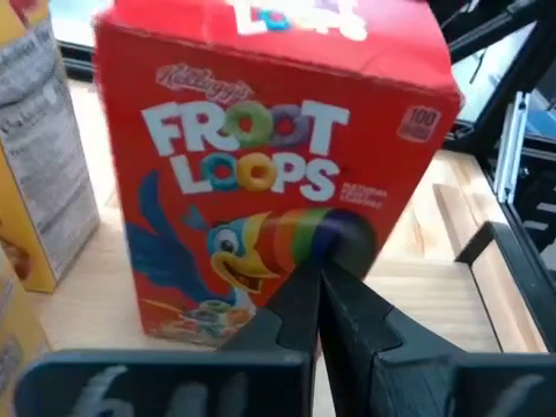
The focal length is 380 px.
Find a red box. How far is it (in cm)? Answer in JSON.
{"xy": [282, 104], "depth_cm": 7.6}
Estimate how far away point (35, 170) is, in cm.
12.2
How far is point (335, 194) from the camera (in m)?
0.091
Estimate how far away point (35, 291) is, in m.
0.153
